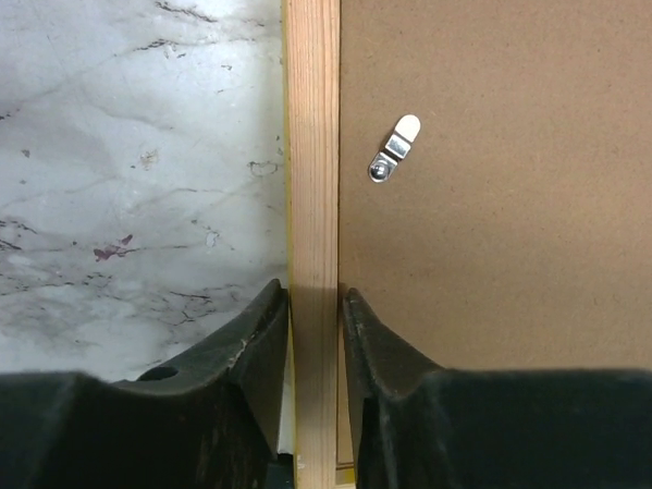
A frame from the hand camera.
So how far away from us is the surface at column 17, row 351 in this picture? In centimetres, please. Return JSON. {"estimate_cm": 15.2}
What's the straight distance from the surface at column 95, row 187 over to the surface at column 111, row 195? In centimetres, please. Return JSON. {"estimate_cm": 0.5}
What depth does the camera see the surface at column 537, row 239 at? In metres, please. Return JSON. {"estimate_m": 0.155}
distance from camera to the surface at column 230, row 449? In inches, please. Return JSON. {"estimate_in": 3.3}
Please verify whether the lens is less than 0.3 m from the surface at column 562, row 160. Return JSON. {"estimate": true}
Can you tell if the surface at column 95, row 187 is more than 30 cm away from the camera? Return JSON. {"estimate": false}
